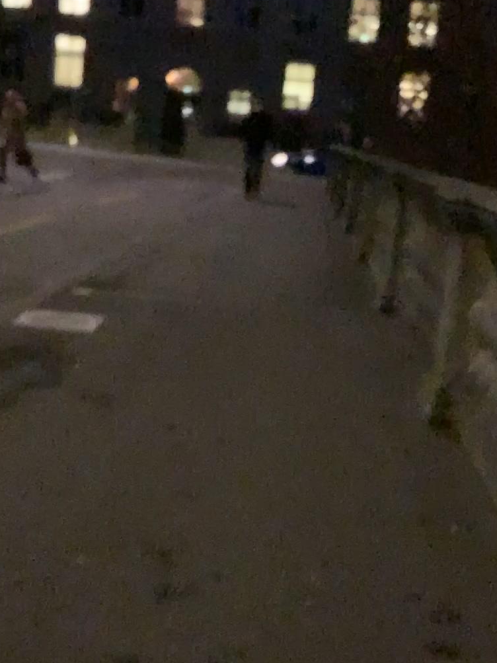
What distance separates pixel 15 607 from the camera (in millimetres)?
2804

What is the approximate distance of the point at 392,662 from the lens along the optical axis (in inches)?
105

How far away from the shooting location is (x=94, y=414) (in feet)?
15.3

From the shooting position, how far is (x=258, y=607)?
115 inches

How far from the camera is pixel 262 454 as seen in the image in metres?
4.25

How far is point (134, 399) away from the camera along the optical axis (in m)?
4.92

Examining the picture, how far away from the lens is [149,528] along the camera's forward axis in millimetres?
3428

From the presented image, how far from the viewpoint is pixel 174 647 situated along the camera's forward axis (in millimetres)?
2648
